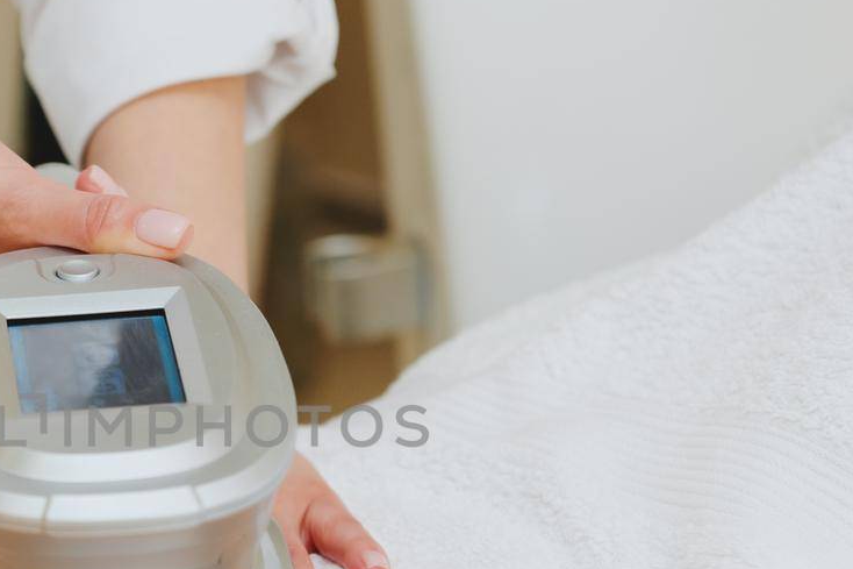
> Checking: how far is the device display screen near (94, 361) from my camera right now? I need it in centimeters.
about 84.2 cm
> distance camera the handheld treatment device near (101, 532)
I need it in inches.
about 31.2 in
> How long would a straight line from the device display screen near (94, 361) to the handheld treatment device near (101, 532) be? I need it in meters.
about 0.075 m
